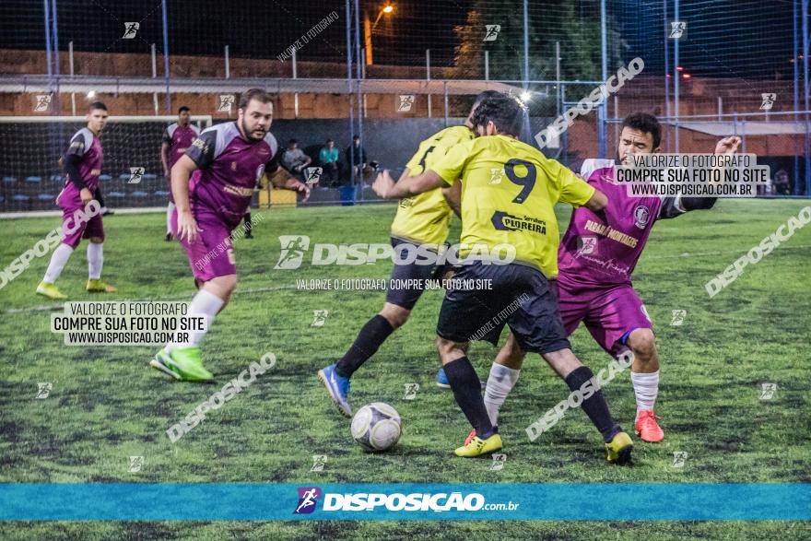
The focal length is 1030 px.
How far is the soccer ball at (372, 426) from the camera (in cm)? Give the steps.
Opposite edges: (350, 426), (402, 426)
True size: about 25.4 cm
Size in pixels = 402 - 350 = 52 px
Distance from the camera = focal length * true size / size in pixels = 1030 * 25.4 / 52 = 503.1 cm
